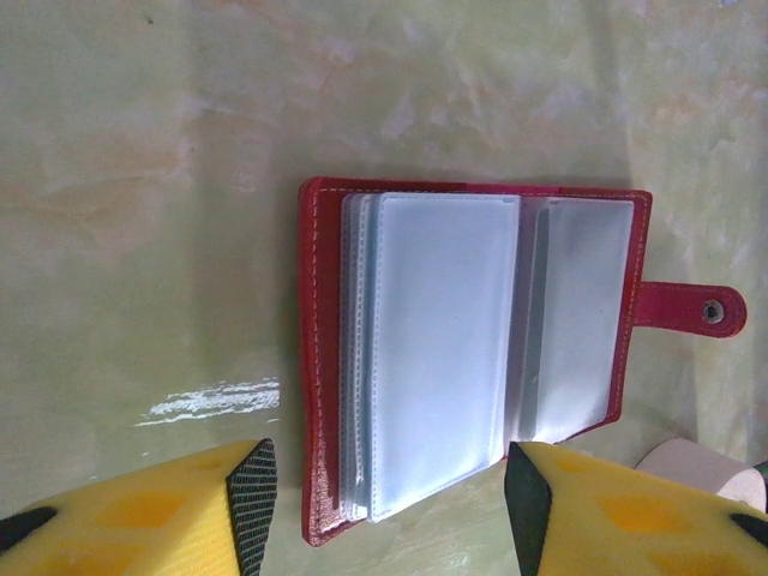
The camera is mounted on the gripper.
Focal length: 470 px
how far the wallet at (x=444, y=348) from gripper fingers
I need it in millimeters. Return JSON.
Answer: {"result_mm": 50}
